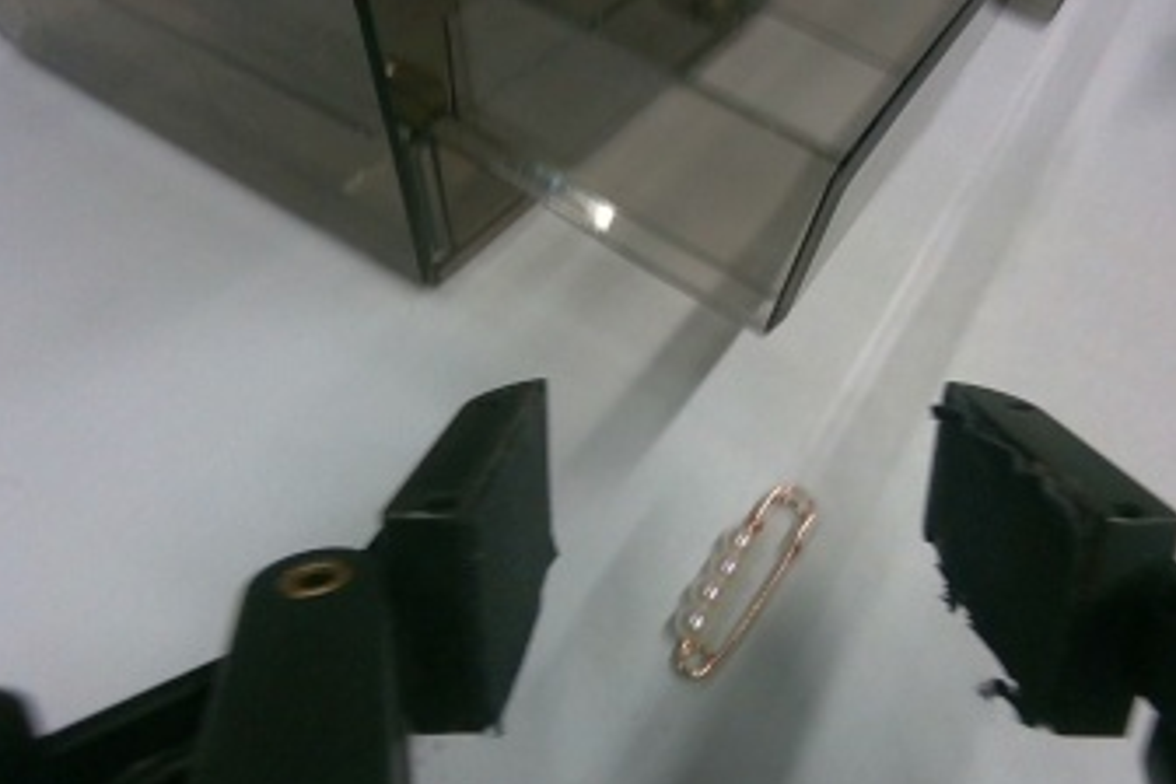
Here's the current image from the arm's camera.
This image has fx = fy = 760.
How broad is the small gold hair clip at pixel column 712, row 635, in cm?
1.2 cm
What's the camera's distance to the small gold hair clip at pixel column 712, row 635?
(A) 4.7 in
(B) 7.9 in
(A) 4.7 in
